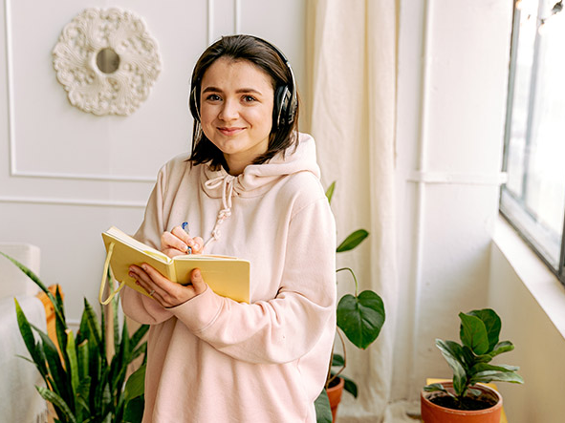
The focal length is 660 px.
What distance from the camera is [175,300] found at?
1.26 meters

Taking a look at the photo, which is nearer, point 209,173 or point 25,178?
point 209,173

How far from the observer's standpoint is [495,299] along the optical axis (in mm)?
2709

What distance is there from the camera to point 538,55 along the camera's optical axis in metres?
2.69

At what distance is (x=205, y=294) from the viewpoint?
1257mm

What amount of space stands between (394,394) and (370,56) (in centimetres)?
153

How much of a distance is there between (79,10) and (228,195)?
209cm

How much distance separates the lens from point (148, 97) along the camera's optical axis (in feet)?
10.2

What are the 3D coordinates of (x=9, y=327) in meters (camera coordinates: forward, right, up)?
(2.23, -0.93, -0.40)

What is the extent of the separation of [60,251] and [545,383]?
2330mm

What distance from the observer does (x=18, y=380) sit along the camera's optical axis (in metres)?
2.24

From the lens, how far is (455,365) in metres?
1.99

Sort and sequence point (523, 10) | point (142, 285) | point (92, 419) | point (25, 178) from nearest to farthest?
point (142, 285), point (92, 419), point (523, 10), point (25, 178)

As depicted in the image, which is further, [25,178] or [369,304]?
[25,178]

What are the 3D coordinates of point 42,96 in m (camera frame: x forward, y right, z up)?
(3.18, -1.16, 0.55)

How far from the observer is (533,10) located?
2.52 metres

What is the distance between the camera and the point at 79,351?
2286mm

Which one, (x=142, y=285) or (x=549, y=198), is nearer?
(x=142, y=285)

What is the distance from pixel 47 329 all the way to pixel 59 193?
881mm

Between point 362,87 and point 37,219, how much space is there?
1714mm

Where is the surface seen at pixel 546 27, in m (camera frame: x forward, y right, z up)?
(2.49, 0.99, 0.70)

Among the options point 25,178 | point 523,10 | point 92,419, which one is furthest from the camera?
point 25,178

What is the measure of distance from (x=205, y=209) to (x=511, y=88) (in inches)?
90.3
